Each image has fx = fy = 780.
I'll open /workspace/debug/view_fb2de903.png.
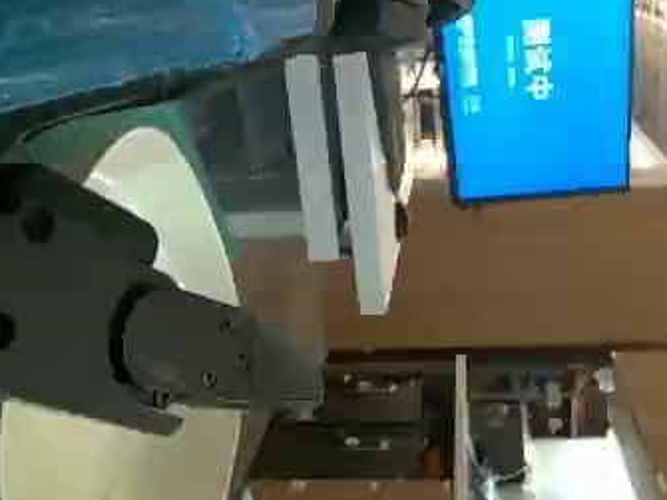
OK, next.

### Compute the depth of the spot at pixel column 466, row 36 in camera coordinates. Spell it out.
One hundred forty-seven centimetres

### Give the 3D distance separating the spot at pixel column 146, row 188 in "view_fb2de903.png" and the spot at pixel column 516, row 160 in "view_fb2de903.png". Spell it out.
One hundred twenty-five centimetres

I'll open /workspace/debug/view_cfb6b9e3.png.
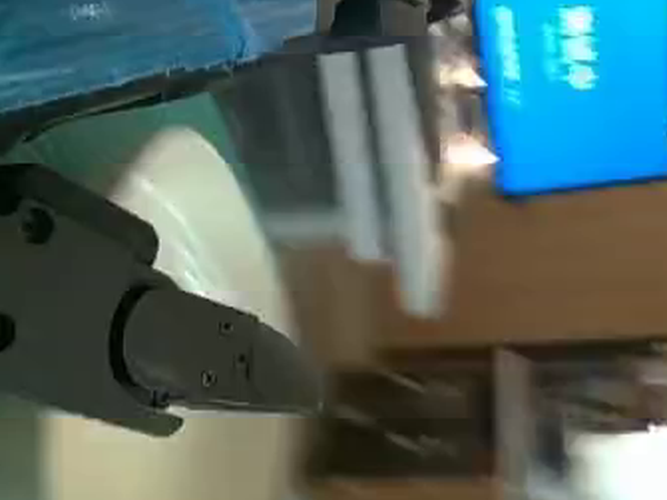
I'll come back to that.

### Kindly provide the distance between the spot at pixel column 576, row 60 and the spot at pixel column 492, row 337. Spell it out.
Two hundred forty-seven centimetres

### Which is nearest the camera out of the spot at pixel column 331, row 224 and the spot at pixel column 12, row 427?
The spot at pixel column 12, row 427

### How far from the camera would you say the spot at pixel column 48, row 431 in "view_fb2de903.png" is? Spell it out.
Thirty-seven centimetres

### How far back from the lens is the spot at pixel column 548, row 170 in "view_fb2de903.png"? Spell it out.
One hundred fifty-seven centimetres

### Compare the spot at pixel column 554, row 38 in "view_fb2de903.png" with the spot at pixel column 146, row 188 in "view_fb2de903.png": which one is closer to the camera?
The spot at pixel column 146, row 188 in "view_fb2de903.png"

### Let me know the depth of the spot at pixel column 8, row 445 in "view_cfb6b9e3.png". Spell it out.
Twenty-six centimetres

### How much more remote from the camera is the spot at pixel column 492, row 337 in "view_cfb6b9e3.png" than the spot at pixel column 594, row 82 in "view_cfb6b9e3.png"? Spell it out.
Two hundred thirty-one centimetres

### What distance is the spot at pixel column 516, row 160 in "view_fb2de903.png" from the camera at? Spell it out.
One hundred fifty-seven centimetres

